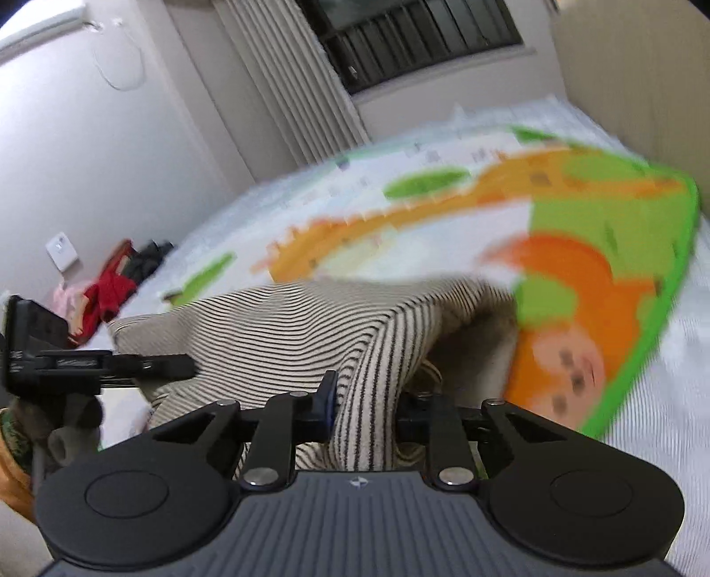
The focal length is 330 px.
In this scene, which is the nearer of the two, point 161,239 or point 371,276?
point 371,276

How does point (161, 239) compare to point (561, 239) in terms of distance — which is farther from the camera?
point (161, 239)

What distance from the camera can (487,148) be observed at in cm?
59.6

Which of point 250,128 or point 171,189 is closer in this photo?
point 171,189

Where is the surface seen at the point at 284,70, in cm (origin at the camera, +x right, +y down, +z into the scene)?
(-55.0, -168.4, 194.1)

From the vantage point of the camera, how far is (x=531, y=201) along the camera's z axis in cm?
34.1

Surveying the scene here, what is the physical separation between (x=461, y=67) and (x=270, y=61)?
1.374 m

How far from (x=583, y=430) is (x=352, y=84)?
2546 millimetres

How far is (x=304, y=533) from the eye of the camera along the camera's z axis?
4.2cm

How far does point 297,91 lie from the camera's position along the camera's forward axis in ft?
6.662

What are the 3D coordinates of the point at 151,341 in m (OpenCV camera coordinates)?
(-0.155, 0.031, 0.211)

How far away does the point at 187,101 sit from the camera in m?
1.674

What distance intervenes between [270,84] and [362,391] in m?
2.654

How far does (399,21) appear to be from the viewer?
1.622m

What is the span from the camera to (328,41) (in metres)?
1.860

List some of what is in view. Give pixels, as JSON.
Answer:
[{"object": "barred window", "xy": [422, 35]}]

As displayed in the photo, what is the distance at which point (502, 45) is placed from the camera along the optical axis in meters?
1.434

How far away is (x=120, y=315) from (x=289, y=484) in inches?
48.66
